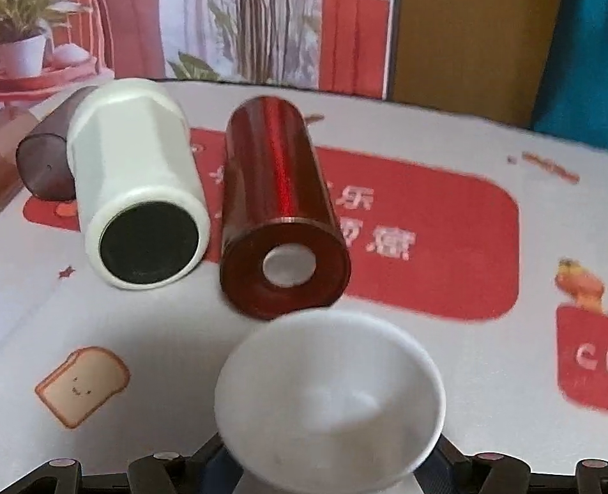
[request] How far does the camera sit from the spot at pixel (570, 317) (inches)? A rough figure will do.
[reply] 10 inches
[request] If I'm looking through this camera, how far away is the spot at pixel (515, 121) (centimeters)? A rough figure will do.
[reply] 54 centimeters
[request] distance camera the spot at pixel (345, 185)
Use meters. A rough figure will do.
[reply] 0.36 meters
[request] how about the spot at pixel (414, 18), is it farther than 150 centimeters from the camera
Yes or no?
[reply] No
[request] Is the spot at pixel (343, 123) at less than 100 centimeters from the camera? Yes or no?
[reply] Yes
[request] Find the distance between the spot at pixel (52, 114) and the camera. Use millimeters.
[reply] 355 millimeters
